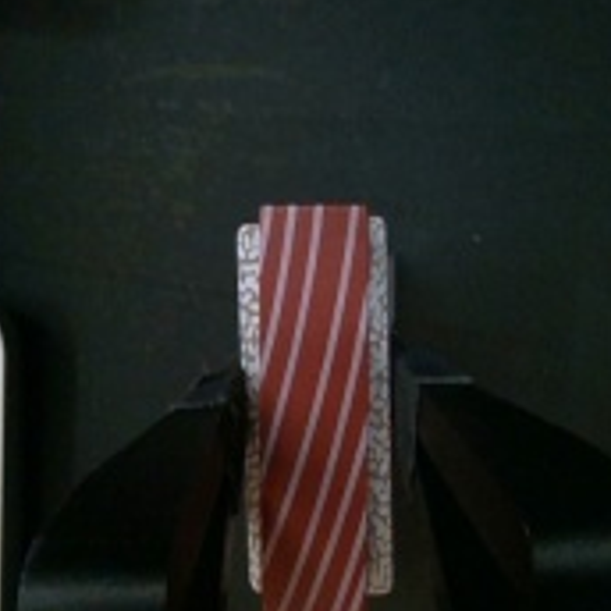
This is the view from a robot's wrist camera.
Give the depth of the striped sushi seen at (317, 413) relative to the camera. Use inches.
5.0in
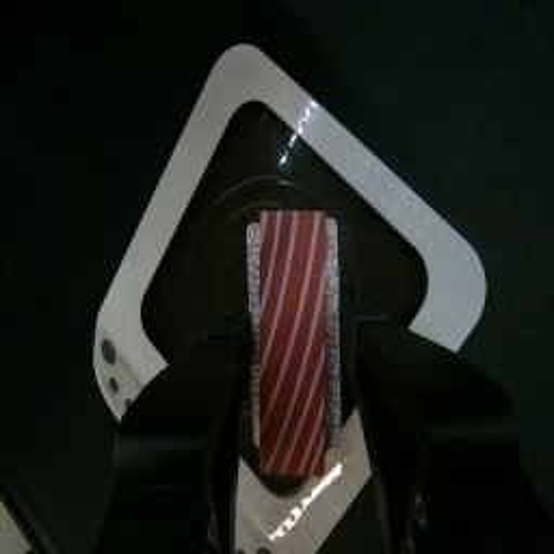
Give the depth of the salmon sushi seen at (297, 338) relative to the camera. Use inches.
4.8in
